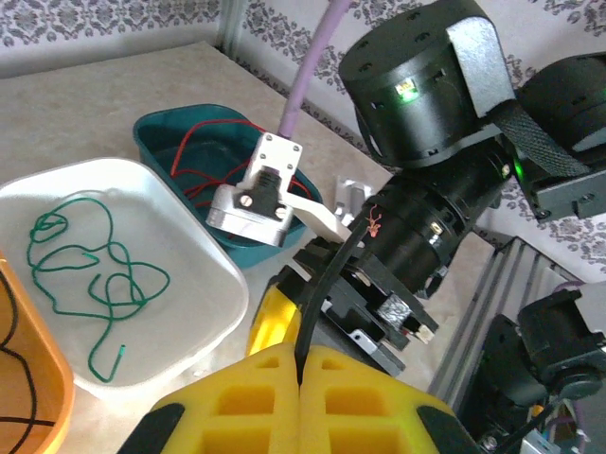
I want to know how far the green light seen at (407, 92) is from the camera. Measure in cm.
about 16.6 cm
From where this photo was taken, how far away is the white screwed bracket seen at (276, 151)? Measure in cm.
about 17.8 cm
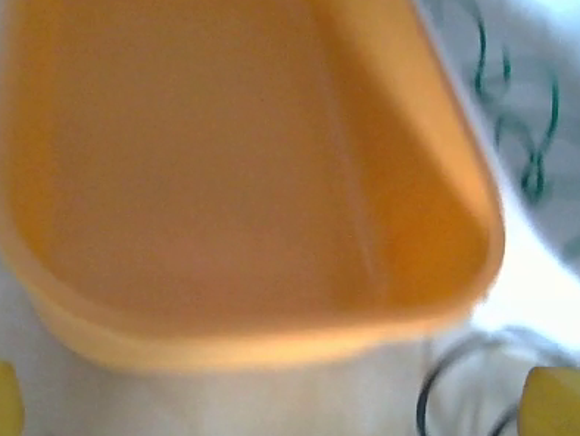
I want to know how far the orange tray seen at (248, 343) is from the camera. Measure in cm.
about 14.8 cm
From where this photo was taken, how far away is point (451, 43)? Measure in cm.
about 35.8 cm
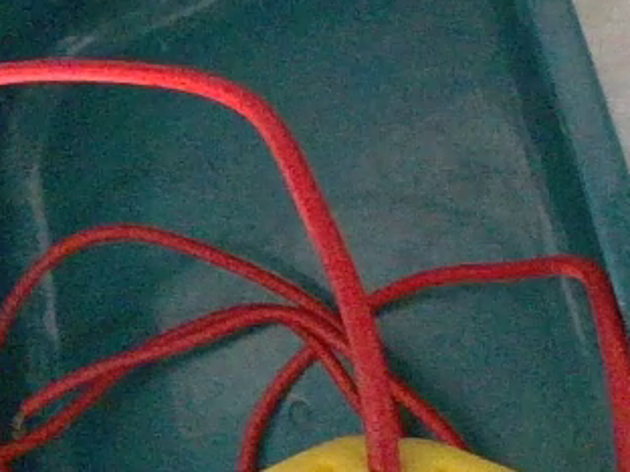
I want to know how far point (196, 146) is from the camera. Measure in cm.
about 19.5 cm
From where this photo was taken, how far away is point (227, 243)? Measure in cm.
about 18.9 cm
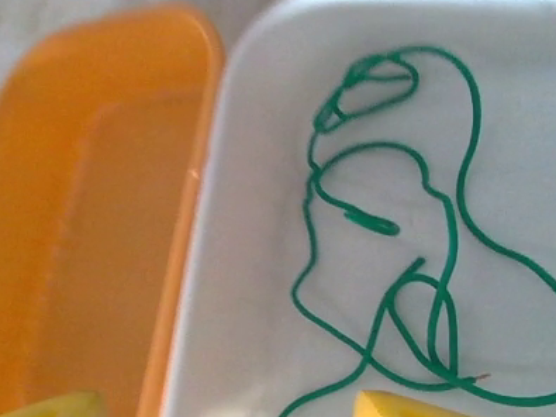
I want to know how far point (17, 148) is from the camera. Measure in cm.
about 31.7 cm
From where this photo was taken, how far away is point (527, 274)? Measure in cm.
about 21.7 cm
